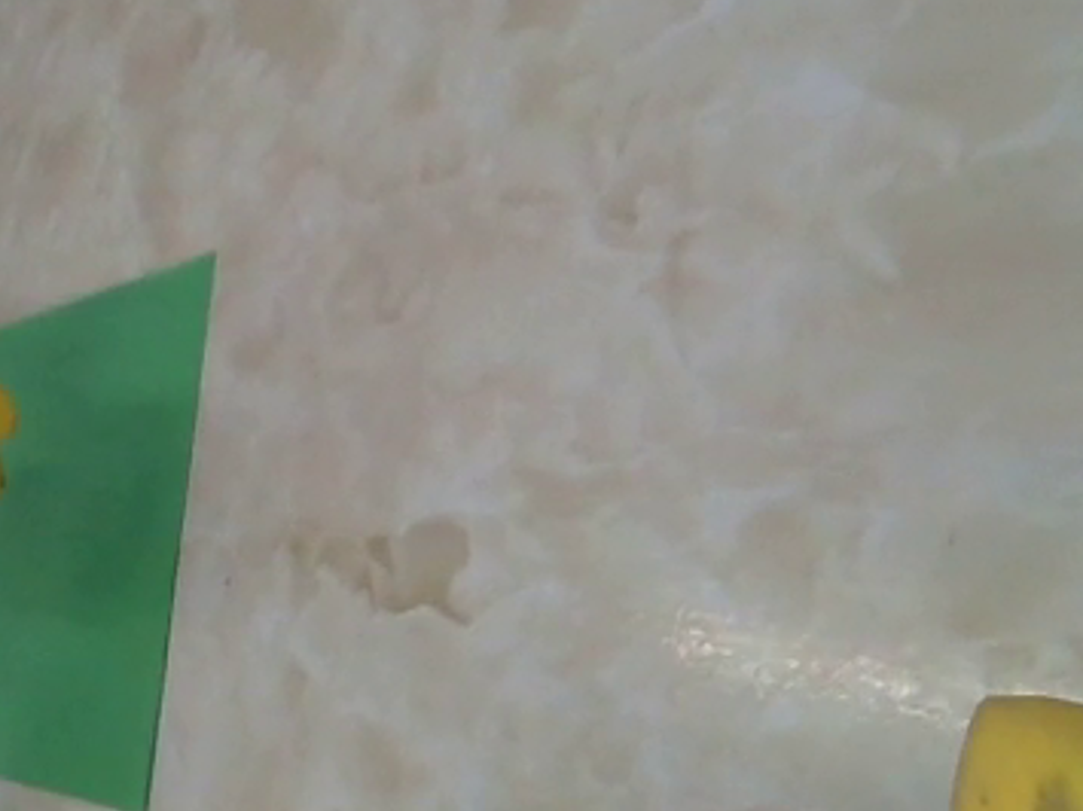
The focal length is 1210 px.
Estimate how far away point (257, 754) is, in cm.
35.8
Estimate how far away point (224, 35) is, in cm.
48.8
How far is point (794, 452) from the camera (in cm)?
25.3
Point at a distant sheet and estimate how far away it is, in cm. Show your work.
Pixel: (74, 538)
Endpoints: (30, 786), (101, 291)
Apparent size = √((101 - 30)² + (786 - 291)²) = 500 px
Real size ≈ 19.7 cm
Depth = focal length · real size / apparent size = 1210 · 19.7 / 500 = 47.7 cm
